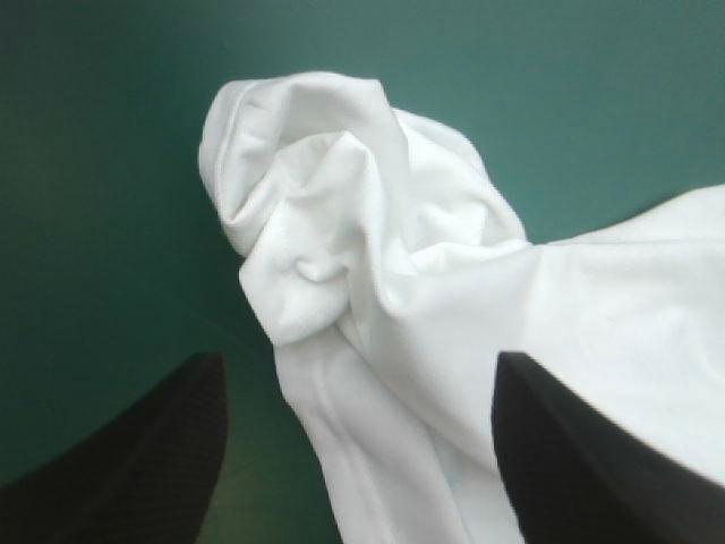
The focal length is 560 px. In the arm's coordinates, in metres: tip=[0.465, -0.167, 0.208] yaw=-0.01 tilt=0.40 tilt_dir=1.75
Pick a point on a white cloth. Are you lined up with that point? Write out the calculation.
White cloth: pixel (434, 300)
Spot straight below the gripper: (381, 332)
Error right in the picture ≈ 0.021 m
Error up in the picture ≈ 0.012 m
Picture right, in the arm's axes = (cos(yaw), sin(yaw)) = (cos(-0.01), sin(-0.01)) = (1.000, -0.010)
Picture up, in the arm's axes = (-sin(yaw), cos(yaw)) = (0.010, 1.000)
Move = error right × picture right + error up × picture up = 0.021 × (1.000, -0.010) + 0.012 × (0.010, 1.000) = (0.021, 0.012) m
Target = tip + move = (0.465, -0.167) + (0.021, 0.012) = (0.486, -0.155) m
Length of the move = √(0.021² + 0.012²) = 0.024 m
Lined up (within 0.02 m)? 0.024 ≥ 0.02, so no
